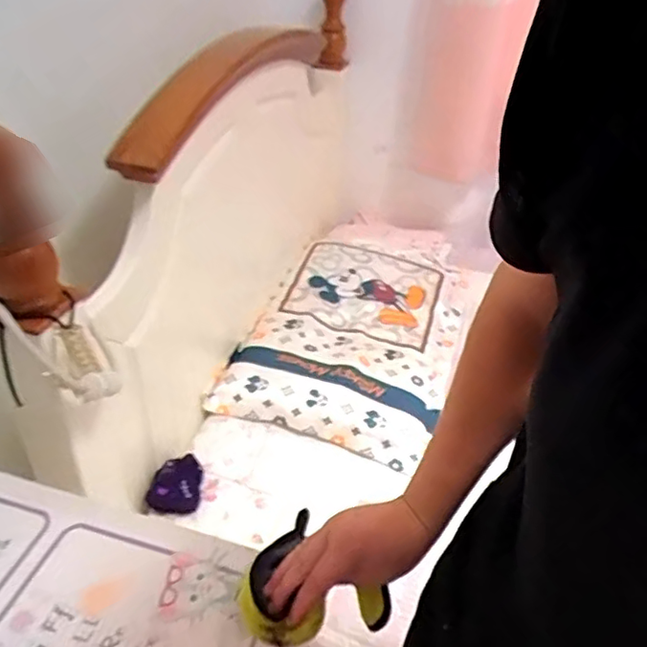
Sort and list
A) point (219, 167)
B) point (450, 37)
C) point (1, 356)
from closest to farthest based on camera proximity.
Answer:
point (1, 356)
point (219, 167)
point (450, 37)

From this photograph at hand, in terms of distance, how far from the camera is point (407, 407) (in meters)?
1.209

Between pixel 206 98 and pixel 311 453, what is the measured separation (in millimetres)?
636

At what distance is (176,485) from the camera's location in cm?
100.5

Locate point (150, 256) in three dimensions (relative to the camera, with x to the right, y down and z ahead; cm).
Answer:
(-26.5, -10.4, 93.3)

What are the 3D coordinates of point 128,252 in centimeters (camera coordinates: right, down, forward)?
(-28.0, -10.3, 87.4)

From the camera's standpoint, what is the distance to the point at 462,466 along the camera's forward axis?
0.535m

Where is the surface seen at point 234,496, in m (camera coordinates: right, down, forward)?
(-0.151, 0.295, 1.037)

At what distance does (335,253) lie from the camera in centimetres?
158.6

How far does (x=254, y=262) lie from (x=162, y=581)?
94.8 cm

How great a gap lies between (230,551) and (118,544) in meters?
0.114

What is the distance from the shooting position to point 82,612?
0.553m

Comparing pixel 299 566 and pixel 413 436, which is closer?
pixel 299 566

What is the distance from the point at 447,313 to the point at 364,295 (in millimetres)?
210

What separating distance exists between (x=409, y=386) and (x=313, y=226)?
2.080 ft

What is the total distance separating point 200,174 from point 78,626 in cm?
72.2

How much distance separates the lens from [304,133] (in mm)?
1499

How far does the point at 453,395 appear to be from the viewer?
0.535 metres

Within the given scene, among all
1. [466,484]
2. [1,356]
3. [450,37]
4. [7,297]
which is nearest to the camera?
[466,484]

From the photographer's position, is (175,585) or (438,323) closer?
(175,585)

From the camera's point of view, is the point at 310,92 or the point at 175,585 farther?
the point at 310,92

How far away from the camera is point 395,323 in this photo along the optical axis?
4.676ft

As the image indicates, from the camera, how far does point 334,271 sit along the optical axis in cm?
154.0
